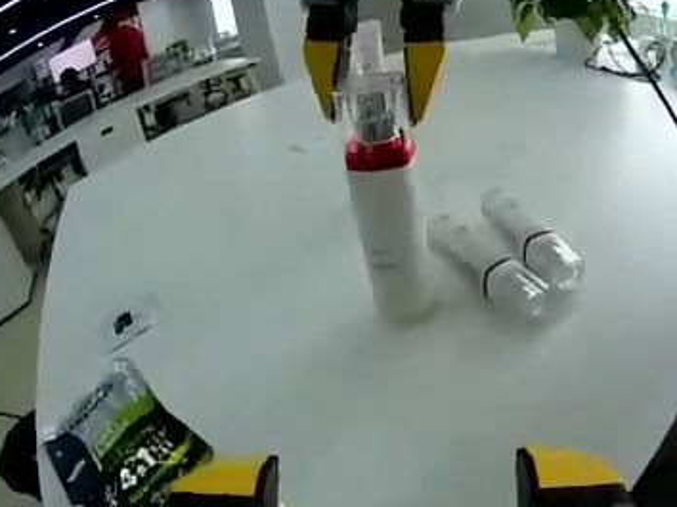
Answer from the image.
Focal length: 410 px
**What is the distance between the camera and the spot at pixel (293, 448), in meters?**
0.219

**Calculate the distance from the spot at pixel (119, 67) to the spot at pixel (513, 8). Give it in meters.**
3.706

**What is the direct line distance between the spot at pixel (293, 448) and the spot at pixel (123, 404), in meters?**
0.152

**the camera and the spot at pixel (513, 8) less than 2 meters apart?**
yes

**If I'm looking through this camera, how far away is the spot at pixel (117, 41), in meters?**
3.168

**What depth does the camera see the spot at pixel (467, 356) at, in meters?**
0.244

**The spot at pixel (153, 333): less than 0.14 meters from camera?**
no

